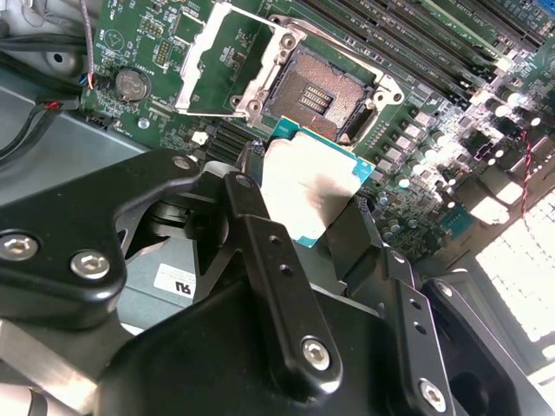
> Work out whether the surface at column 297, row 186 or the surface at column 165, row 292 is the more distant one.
The surface at column 165, row 292.
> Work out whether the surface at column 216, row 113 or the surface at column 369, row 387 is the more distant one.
The surface at column 216, row 113.
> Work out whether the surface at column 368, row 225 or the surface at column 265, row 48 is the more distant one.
The surface at column 265, row 48.
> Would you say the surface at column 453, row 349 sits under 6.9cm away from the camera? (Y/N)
N
